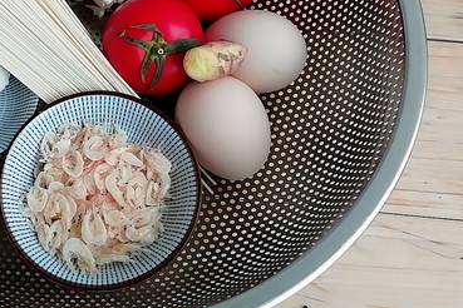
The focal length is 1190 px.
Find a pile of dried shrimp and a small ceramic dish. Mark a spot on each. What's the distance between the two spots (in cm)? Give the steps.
Pile of dried shrimp: pixel (97, 195), depth ≈ 54.8 cm
Small ceramic dish: pixel (137, 133), depth ≈ 57.3 cm
Difference in the image plane ≈ 3.4 cm
Depth difference = 57.3 − 54.8 = 2.5 cm
Straight-line distance = √(difference in the image plane² + depth difference²) = √(3.4² + 2.5²) = 4.2 cm
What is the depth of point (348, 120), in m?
0.572
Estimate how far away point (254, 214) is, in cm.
56.5
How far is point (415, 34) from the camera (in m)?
0.558
